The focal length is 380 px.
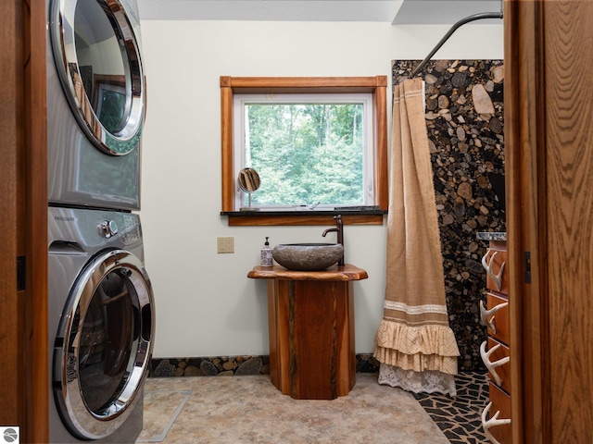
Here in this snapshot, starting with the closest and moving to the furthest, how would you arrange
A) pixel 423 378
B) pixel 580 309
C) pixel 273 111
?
pixel 580 309 < pixel 423 378 < pixel 273 111

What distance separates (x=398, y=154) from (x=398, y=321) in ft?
3.30

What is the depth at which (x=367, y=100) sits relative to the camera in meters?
2.60

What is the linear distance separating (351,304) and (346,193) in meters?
0.79

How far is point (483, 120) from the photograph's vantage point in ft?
8.08

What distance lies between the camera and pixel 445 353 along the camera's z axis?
2070 mm

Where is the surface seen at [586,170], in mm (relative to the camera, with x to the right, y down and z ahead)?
(431, -76, 562)

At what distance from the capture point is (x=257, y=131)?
8.58 ft

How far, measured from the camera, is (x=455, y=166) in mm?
2461

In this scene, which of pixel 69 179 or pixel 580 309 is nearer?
pixel 580 309

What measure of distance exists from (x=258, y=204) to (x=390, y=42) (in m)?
1.39

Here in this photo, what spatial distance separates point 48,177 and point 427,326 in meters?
1.96

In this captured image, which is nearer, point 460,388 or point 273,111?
point 460,388

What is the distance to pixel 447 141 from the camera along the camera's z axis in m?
2.46

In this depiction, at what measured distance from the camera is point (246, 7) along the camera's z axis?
7.73 feet

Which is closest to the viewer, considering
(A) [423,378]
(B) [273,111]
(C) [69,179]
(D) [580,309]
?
(D) [580,309]

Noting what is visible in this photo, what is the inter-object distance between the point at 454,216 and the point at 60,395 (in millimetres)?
2281

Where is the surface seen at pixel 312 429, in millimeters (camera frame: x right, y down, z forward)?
(74, 950, 1727)

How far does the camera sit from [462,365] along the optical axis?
242 centimetres

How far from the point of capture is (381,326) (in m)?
2.26

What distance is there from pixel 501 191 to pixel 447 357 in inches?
45.1

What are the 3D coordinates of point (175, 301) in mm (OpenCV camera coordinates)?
(-779, 510, 2436)
